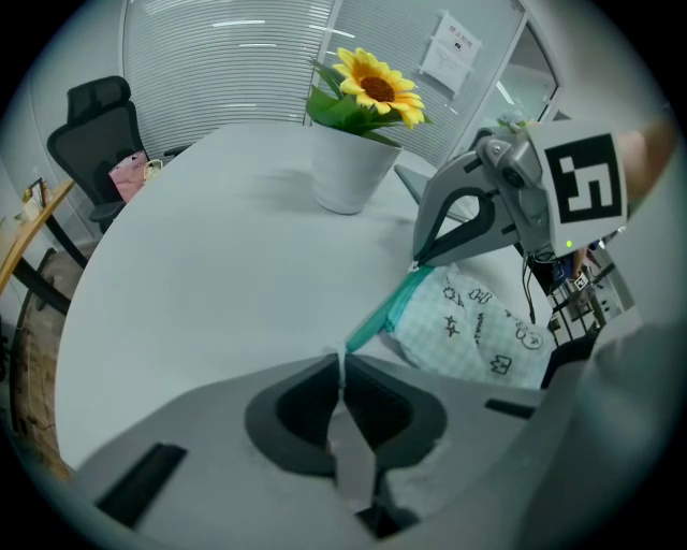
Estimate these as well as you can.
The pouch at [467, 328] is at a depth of 11 cm.
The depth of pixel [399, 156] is 57 cm.
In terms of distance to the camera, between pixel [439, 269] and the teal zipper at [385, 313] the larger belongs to pixel [439, 269].
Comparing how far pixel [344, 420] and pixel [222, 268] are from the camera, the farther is pixel [222, 268].
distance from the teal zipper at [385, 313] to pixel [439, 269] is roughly 9 cm
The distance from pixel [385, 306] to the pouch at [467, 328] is 7 cm.
